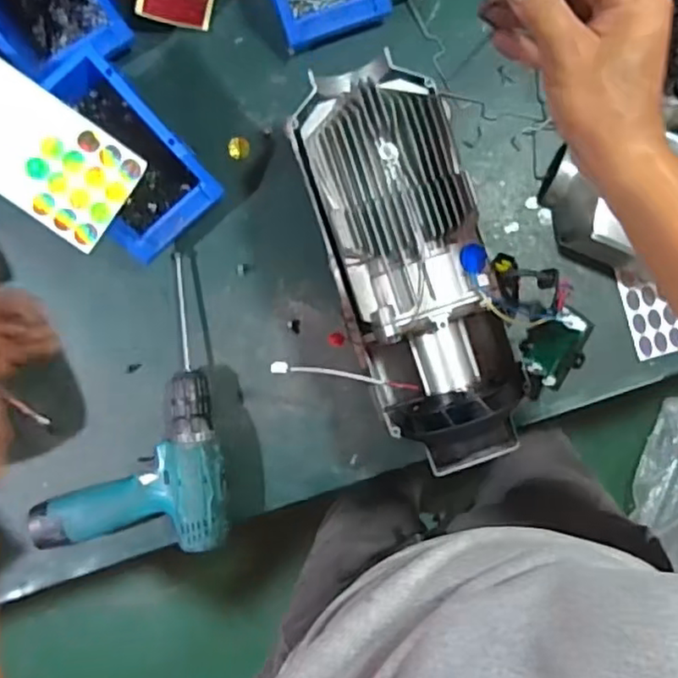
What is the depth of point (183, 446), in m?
0.641
